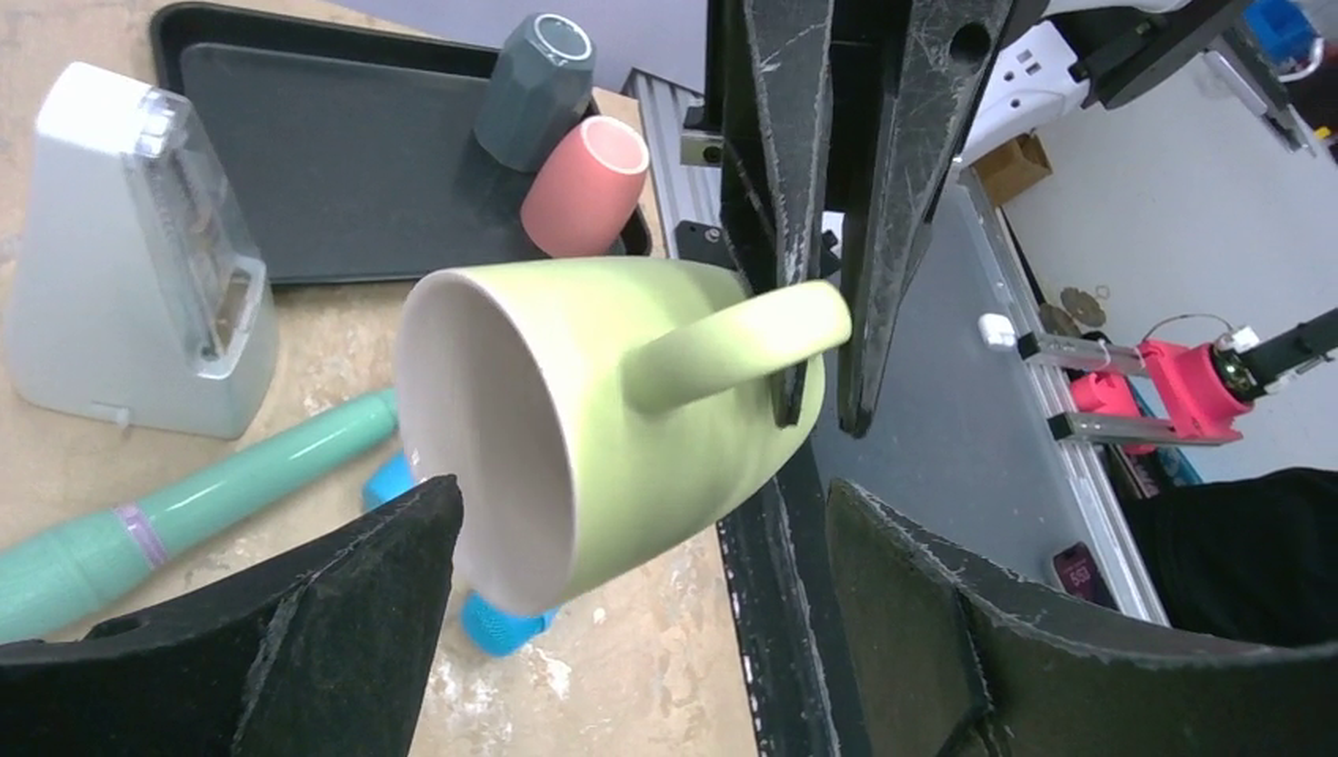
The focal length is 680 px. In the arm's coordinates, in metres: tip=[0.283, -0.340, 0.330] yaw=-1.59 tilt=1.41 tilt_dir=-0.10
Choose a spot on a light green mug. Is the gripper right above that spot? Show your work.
Light green mug: pixel (587, 363)
Going straight down, the gripper lands at: (643, 495)
Gap right in the image ≈ -0.022 m
Gap up in the image ≈ 0.014 m
Image right, in the arm's axes = (cos(yaw), sin(yaw)) = (cos(-1.59), sin(-1.59)) = (-0.019, -1.000)
Image up, in the arm's axes = (-sin(yaw), cos(yaw)) = (1.000, -0.019)
Move = gap right × image right + gap up × image up = -0.022 × (-0.019, -1.000) + 0.014 × (1.000, -0.019) = (0.014, 0.022) m
Target = tip + move = (0.283, -0.340) + (0.014, 0.022) = (0.297, -0.318) m
Length of the move = √(0.014² + 0.022²) = 0.026 m
Lined up (within 0.02 m)? 0.026 ≥ 0.02, so no
